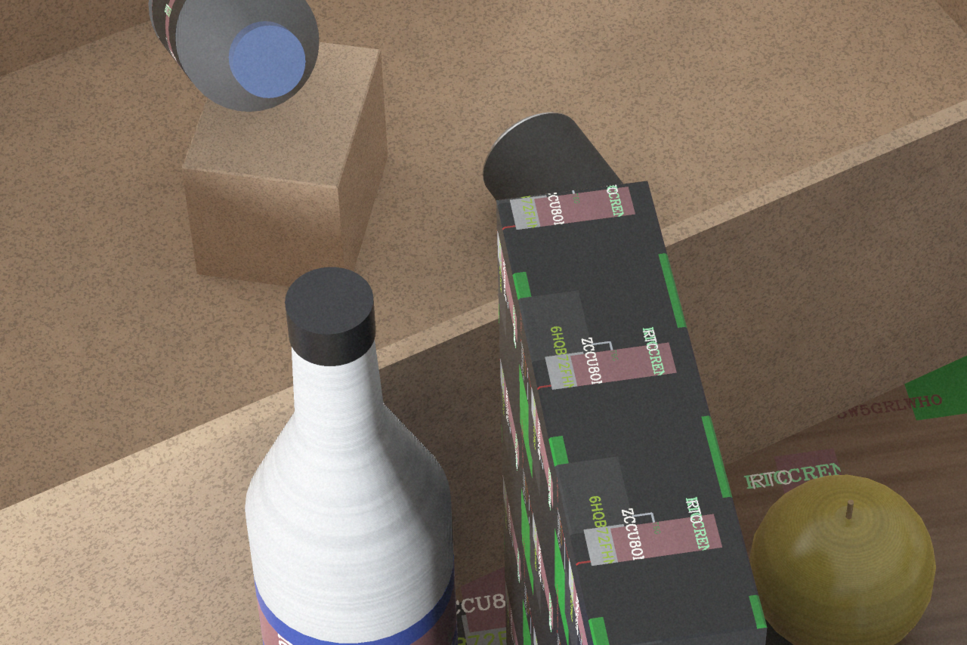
the box at column 289, row 174 observed depth:
1.31m
sensor-to-point column 307, row 617 distance:
1.05m
more distant of point column 962, row 241 / the bottle at column 347, row 493:
point column 962, row 241
point column 89, row 127 camera distance:
1.44m
